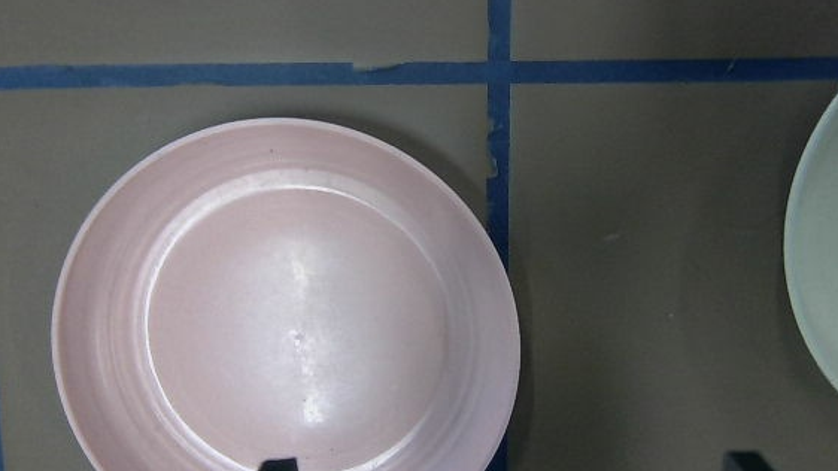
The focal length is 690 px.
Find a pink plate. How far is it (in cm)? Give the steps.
Position in the image: (278, 291)
Endpoints: (57, 295), (516, 383)
Apparent span = √((516 - 57)² + (383 - 295)²) = 467 px
True span ≈ 20.5 cm
Distance = focal length × true span / apparent span = 690 × 20.5 / 467 = 30.3 cm
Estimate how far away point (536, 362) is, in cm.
32.5
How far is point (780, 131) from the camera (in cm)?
30.8
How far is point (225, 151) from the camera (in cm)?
30.1
